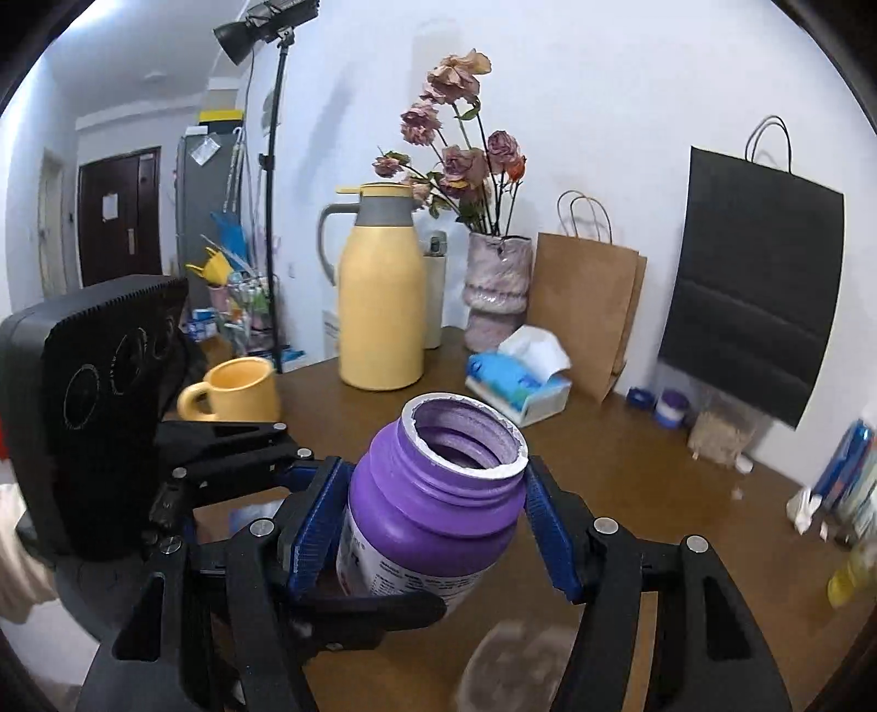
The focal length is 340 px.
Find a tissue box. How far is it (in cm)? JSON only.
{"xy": [497, 379], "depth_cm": 48.2}
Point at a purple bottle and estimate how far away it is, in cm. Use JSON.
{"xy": [437, 488], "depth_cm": 9.3}
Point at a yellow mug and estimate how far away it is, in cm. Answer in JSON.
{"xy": [241, 401], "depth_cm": 36.6}
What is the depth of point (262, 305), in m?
1.616
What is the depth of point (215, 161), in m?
1.806
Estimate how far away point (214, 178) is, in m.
1.869
